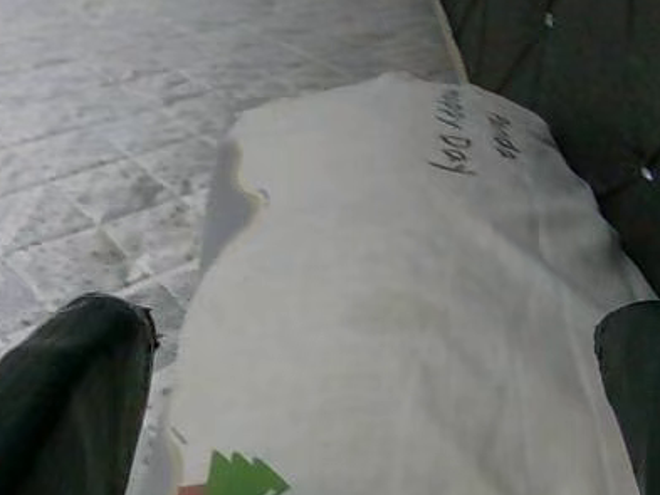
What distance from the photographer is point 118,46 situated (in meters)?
1.045

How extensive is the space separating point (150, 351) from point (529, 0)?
0.767 meters

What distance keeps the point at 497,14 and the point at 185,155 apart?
438 mm

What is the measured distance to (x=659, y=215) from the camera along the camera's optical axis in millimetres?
467

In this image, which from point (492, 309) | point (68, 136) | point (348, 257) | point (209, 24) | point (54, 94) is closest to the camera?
point (492, 309)

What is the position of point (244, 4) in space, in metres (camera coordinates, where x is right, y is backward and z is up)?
(-0.150, -1.224, 0.427)

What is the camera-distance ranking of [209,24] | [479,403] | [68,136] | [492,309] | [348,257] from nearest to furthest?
[479,403], [492,309], [348,257], [68,136], [209,24]

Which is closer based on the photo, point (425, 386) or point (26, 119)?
point (425, 386)

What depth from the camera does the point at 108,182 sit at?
2.484 ft

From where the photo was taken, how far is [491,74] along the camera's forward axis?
91.0 cm

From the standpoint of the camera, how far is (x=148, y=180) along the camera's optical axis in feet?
2.507

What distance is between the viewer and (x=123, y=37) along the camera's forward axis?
1070 millimetres

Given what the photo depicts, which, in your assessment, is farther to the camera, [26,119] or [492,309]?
[26,119]

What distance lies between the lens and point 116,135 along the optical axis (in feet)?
2.748

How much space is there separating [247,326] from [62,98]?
63.3 cm

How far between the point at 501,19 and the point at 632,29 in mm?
370

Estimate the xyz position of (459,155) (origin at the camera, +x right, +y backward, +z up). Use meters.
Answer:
(0.092, -0.492, 0.065)

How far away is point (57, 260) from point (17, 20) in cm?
62.8

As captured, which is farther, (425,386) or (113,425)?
(425,386)

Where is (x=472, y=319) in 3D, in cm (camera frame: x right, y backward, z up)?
(7.6, -36.2, -3.9)

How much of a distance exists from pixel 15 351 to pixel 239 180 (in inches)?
18.69

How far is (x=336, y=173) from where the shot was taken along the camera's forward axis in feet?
1.587

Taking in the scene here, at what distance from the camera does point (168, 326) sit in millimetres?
594
